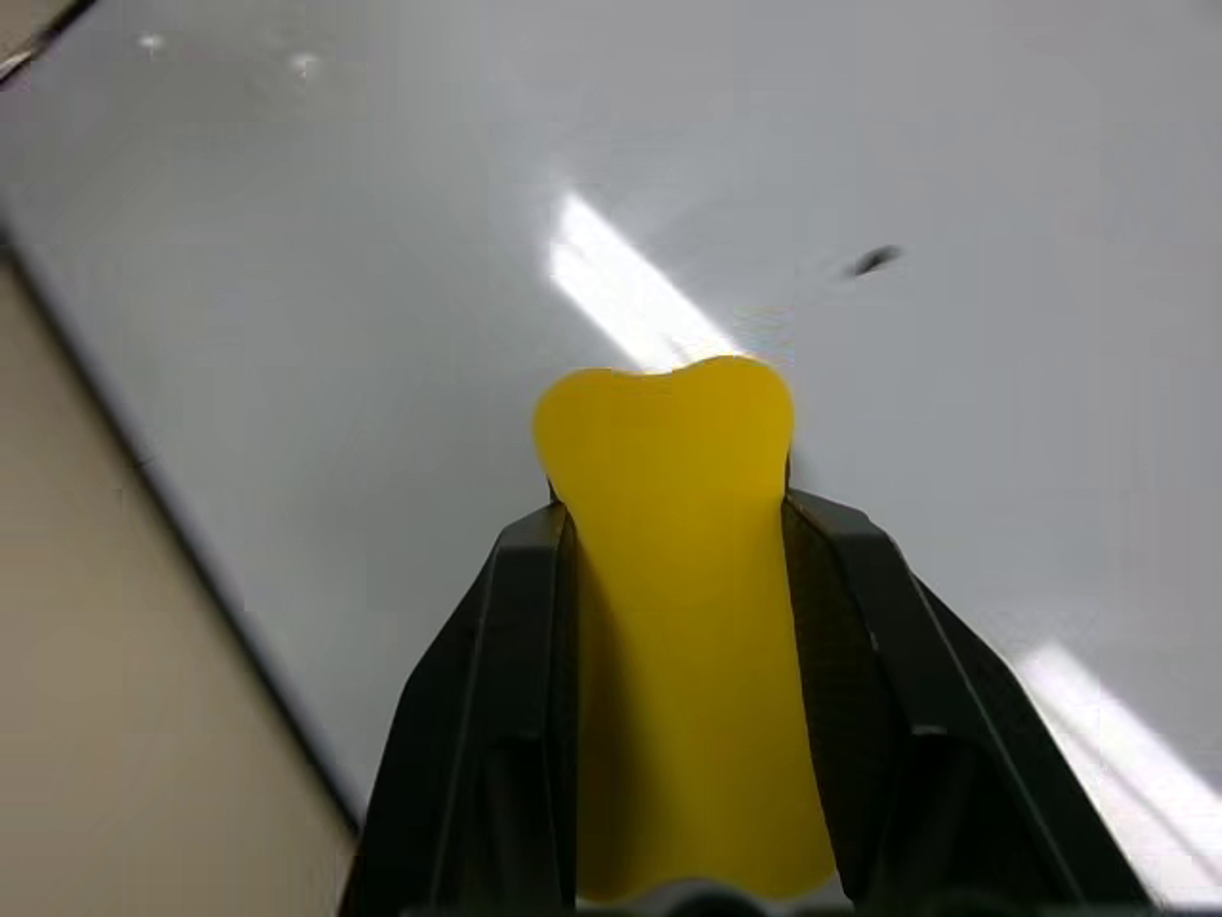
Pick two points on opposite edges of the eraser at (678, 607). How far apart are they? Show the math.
Actual span ≈ 6.1 cm
Edges: (658, 375), (703, 875)
Span in pixels = √((703 - 658)² + (875 - 375)²) = 502 px
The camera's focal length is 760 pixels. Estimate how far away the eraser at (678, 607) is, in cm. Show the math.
Depth = focal length · actual span / span in pixels = 760 · 6.1 / 502 = 9.2 cm
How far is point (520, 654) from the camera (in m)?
0.067
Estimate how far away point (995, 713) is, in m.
0.063
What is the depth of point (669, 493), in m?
0.094
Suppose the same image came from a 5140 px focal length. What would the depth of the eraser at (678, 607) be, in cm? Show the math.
Depth = focal length · actual span / span in pixels = 5140 · 6.1 / 502 = 62.5 cm
